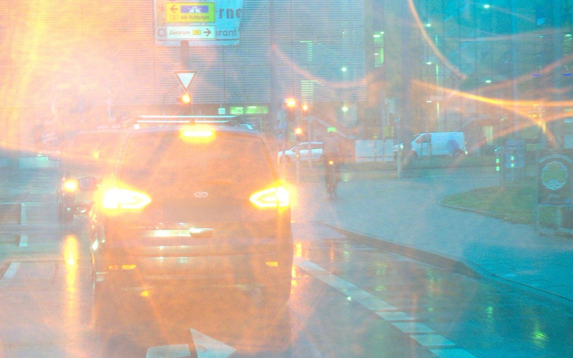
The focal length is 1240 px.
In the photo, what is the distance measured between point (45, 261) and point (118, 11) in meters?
30.5

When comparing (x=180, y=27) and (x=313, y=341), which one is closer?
(x=313, y=341)

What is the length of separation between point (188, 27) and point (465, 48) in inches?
939

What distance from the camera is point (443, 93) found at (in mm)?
17344

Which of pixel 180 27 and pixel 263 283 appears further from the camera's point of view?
pixel 180 27

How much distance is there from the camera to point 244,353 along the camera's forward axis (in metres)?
10.6

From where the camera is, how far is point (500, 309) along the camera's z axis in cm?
1720

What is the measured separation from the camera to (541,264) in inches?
674

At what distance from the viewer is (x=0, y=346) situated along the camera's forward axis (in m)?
9.99

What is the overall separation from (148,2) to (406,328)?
30.8 metres

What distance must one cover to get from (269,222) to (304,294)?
27.5 inches

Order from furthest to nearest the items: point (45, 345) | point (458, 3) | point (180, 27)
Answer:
point (180, 27) > point (458, 3) > point (45, 345)

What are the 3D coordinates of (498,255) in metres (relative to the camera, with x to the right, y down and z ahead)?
(2.90, 1.03, 16.88)

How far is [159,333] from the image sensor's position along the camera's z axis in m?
10.6

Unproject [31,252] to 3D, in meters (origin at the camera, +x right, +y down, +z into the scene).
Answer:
(-2.17, 0.62, 10.52)

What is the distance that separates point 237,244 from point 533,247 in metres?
7.61

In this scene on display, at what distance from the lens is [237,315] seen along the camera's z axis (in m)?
10.6

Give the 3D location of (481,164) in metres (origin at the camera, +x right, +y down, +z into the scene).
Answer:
(2.74, -0.20, 17.30)

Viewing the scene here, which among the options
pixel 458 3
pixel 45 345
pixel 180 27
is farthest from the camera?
pixel 180 27

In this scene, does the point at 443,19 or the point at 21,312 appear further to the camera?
the point at 443,19

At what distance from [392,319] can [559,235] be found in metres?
6.70

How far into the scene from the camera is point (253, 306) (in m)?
10.6

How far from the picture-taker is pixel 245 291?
35.0 feet
